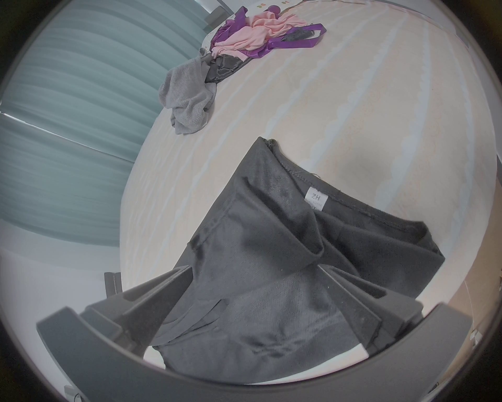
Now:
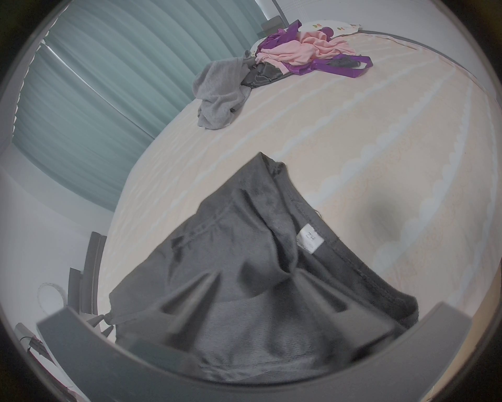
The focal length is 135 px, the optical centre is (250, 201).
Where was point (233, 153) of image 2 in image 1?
[221, 148]
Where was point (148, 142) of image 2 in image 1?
[129, 167]
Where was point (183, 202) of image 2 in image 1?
[187, 208]
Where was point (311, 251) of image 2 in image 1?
[320, 209]
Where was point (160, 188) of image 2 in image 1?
[159, 205]
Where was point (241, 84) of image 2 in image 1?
[206, 82]
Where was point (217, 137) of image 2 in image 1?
[199, 139]
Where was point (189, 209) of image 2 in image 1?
[196, 212]
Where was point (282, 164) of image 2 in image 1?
[273, 140]
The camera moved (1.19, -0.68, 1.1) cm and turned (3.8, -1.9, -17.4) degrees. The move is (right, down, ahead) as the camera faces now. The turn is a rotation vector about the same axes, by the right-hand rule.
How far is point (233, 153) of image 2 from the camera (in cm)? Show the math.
In image 1: (221, 148)
Lens distortion: small
With the camera's turn undone = (221, 148) rotated by (-3.8, 1.9, 17.4) degrees = (242, 153)
Parallax in x = 242 - 233 = 9 px, too small to triangulate
Estimated depth ~ 21.4 cm
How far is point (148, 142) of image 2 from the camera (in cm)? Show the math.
In image 1: (129, 167)
Lens distortion: too large to triangulate
Estimated depth ~ 128.7 cm
